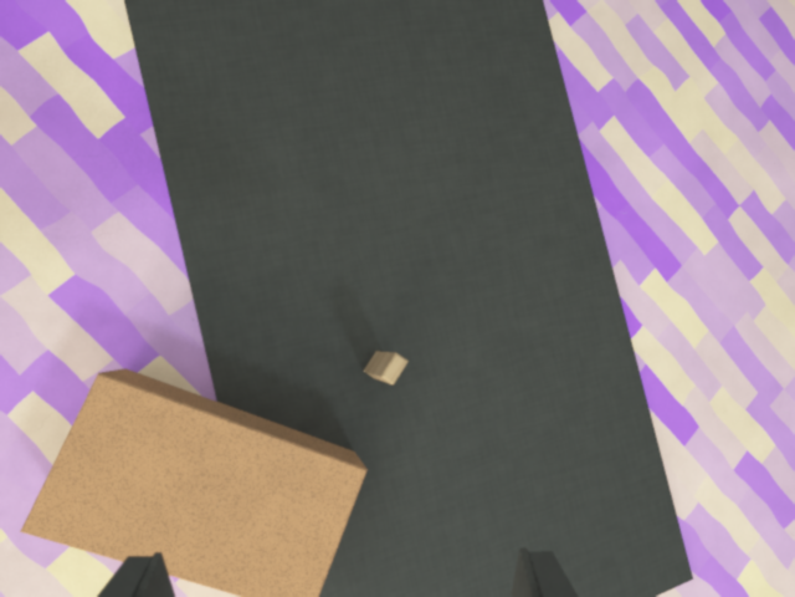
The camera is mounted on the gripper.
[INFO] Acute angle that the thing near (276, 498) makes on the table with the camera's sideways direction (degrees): 22
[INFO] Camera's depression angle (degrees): 75
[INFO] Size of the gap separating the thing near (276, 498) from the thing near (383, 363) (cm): 4.1
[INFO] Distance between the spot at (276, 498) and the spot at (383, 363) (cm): 7.8
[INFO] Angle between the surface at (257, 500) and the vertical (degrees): 90
